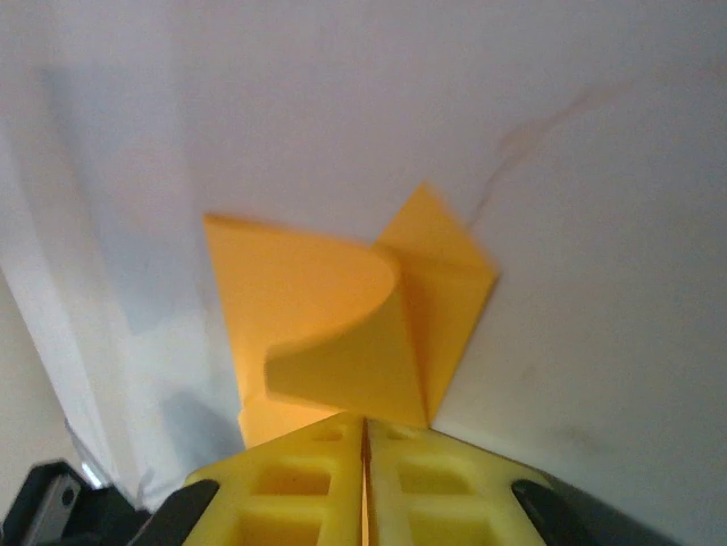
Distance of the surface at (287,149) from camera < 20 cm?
Yes.
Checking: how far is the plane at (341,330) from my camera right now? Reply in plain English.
It's about 9.0 cm away.
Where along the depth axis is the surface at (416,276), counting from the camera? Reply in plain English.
7.2 cm.
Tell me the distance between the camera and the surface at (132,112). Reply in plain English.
Close to 12.8 cm.
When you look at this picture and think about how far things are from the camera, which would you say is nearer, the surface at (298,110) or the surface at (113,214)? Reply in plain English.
Pretty sure it's the surface at (298,110).
